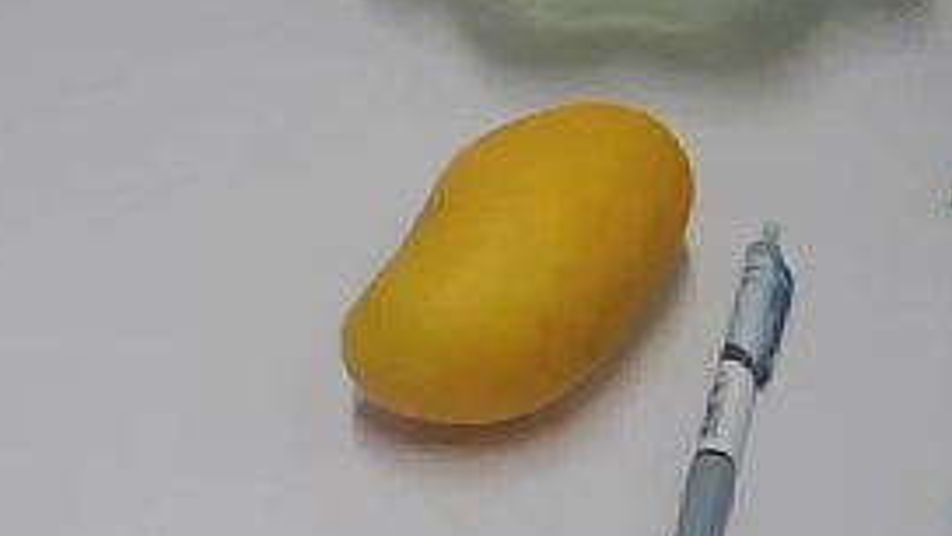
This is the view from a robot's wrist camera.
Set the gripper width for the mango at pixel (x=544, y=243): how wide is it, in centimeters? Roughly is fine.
A gripper closing on the mango at pixel (x=544, y=243) needs an opening of about 6 centimeters.
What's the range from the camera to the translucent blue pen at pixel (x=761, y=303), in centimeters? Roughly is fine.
Relative to the camera, the translucent blue pen at pixel (x=761, y=303) sits at a depth of 48 centimeters.
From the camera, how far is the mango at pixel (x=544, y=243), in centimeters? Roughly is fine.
Along the camera's viewing axis, the mango at pixel (x=544, y=243) is 44 centimeters out.
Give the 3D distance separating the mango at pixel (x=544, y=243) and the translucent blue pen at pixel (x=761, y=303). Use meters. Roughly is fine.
Straight-line distance, the mango at pixel (x=544, y=243) to the translucent blue pen at pixel (x=761, y=303): 0.08 meters.
